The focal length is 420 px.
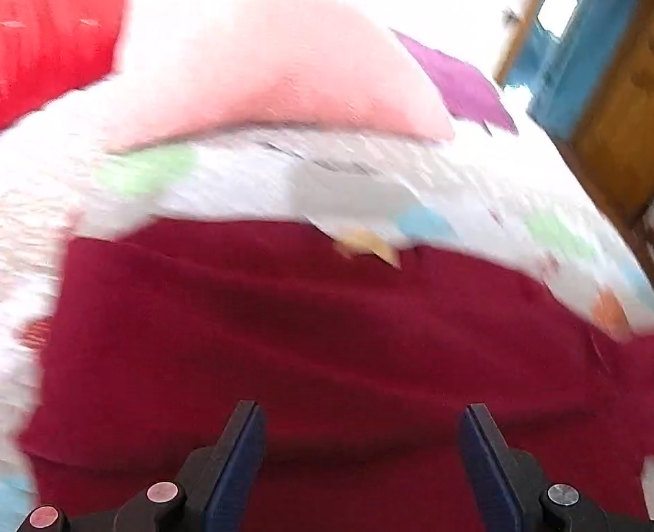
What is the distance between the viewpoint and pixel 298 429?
201 millimetres

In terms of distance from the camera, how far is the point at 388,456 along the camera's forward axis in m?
0.200

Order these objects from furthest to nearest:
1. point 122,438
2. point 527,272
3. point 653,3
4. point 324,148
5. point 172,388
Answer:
point 653,3 > point 324,148 > point 527,272 > point 172,388 > point 122,438

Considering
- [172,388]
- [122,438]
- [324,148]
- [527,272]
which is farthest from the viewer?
[324,148]

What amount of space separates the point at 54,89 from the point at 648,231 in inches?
98.25

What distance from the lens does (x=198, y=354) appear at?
21.8cm

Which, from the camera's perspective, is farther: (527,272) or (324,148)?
(324,148)

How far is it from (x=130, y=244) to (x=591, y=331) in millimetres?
365

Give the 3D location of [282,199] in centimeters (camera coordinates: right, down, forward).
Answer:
(-3.8, -5.6, 35.5)

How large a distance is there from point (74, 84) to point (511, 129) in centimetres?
67.5

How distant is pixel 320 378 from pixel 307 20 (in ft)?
1.205

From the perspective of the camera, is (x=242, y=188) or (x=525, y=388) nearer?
(x=525, y=388)

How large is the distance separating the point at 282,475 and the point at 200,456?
0.353 feet

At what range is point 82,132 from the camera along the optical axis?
0.372m

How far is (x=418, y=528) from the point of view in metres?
0.172

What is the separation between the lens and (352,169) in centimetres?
41.7

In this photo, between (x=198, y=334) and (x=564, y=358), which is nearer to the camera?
(x=198, y=334)

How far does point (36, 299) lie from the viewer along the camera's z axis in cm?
23.1

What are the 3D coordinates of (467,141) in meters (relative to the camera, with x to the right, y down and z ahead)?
(0.201, -0.186, 0.580)

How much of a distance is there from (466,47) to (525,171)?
1537 mm

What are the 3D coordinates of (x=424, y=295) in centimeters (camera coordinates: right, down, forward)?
(7.0, 2.0, 29.8)

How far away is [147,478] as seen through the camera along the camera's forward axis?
0.163 meters

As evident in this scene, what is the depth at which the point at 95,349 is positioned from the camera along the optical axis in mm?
203
